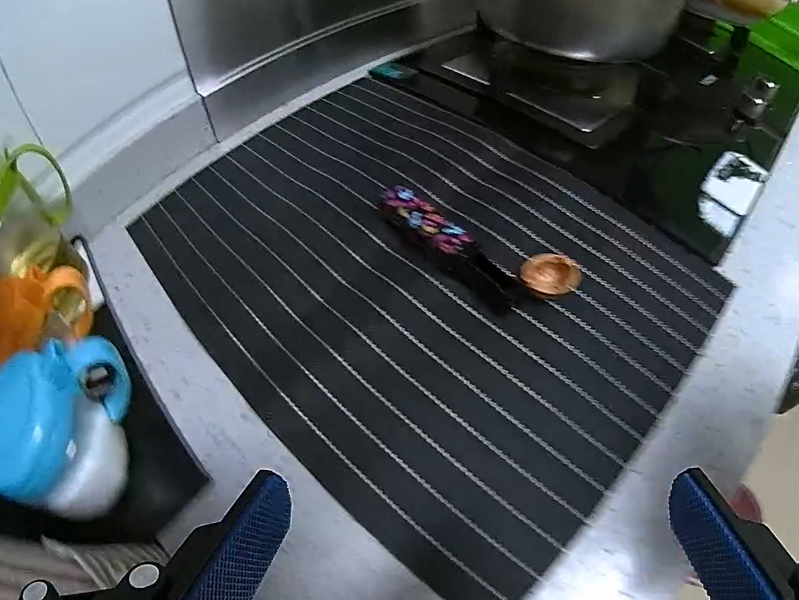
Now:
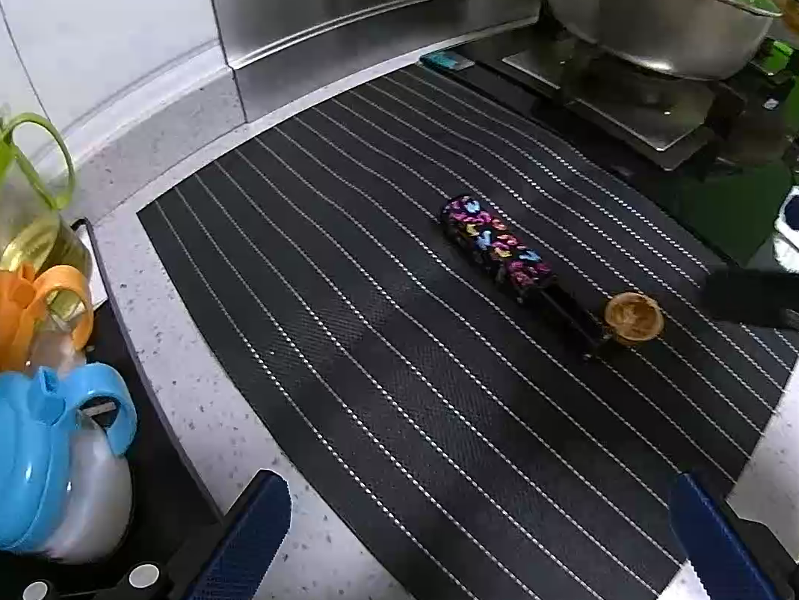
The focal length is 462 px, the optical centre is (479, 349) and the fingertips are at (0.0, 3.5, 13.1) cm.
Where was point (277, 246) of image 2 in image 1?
[244, 243]
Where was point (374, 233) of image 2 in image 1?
[325, 225]
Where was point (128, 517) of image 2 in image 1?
[123, 477]
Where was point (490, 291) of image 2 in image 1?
[423, 263]
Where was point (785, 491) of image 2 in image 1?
[717, 426]
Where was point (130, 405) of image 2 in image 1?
[125, 374]
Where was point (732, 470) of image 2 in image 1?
[655, 405]
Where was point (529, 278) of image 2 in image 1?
[453, 248]
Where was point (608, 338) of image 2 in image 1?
[524, 293]
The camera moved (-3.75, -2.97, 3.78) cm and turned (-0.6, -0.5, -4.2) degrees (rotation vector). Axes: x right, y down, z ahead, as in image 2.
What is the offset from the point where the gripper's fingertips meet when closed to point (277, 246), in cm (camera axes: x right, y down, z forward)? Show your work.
In image 1: (244, 243)
Lens distortion: too large to triangulate
Depth ≈ 27.6 cm
Right of the camera ≈ -13.2 cm
Down from the camera ≈ -6.8 cm
Offset = (right, down, depth) − fingertips = (-13.2, -6.8, 27.6) − (0.0, 3.5, 13.1) = (-13.2, -10.3, 14.5) cm
Would the fingertips close on that exact spot? no
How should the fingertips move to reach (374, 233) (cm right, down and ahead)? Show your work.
In image 1: (325, 225)
Lens distortion: too large to triangulate
Depth ≈ 28.6 cm
Right of the camera ≈ -6.8 cm
Down from the camera ≈ -7.5 cm
Offset = (right, down, depth) − fingertips = (-6.8, -7.5, 28.6) − (0.0, 3.5, 13.1) = (-6.8, -11.0, 15.5) cm
Would the fingertips close on that exact spot? no
